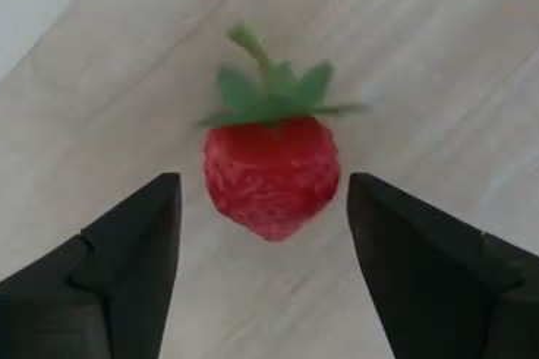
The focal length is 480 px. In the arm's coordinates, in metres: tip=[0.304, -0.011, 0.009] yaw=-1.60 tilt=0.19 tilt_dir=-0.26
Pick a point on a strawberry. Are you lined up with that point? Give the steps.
Strawberry: at (271, 164)
Where the gripper would land: (269, 198)
Gap right in the picture ≈ -0.001 m
Gap up in the picture ≈ 0.010 m
Picture right, in the arm's axes = (cos(yaw), sin(yaw)) = (cos(-1.60), sin(-1.60)) = (-0.029, -1.000)
Picture up, in the arm's axes = (-sin(yaw), cos(yaw)) = (1.000, -0.029)
Move = gap right × picture right + gap up × picture up = -0.001 × (-0.029, -1.000) + 0.010 × (1.000, -0.029) = (0.010, 0.001) m
Goal = tip + move = (0.304, -0.011) + (0.010, 0.001) = (0.314, -0.010) m
Distance to move = √(0.010² + 0.001²) = 0.010 m
Lined up (within 0.02 m)? 0.010 < 0.02, so yes
